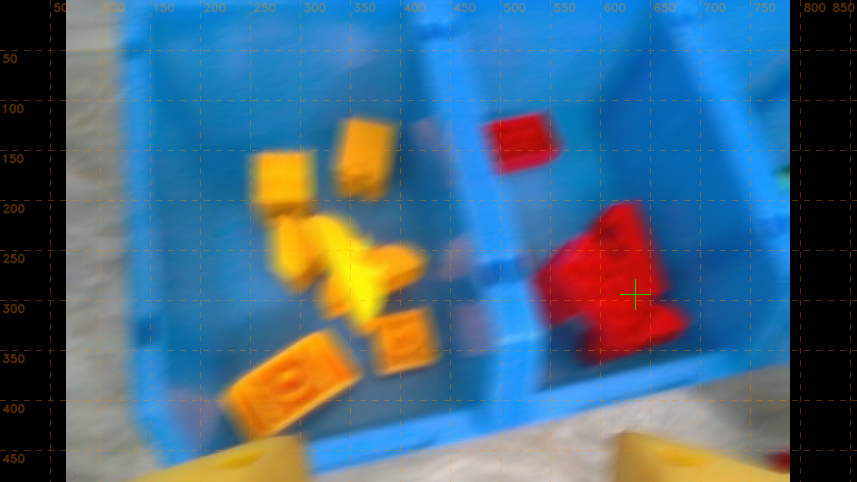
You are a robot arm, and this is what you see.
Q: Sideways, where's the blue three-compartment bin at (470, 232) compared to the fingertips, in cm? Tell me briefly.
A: Should be 0.6 cm to the right.
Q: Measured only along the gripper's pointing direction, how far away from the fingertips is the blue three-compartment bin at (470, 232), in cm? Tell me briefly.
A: 15.2 cm forward.
